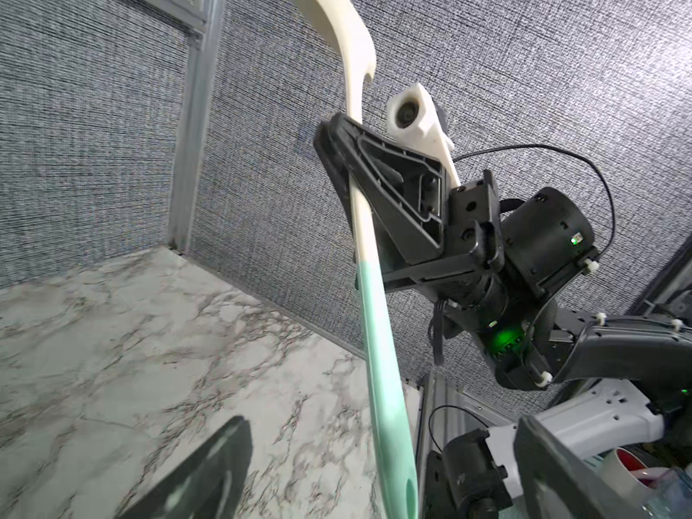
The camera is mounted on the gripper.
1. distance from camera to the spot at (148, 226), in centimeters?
around 73.4 centimeters
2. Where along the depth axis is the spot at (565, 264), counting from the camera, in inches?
around 7.8 inches
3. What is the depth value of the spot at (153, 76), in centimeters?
around 59.9 centimeters
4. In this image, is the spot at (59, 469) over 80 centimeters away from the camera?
no
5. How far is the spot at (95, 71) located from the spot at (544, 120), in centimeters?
around 75.9 centimeters
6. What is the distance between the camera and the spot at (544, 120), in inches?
around 19.1 inches
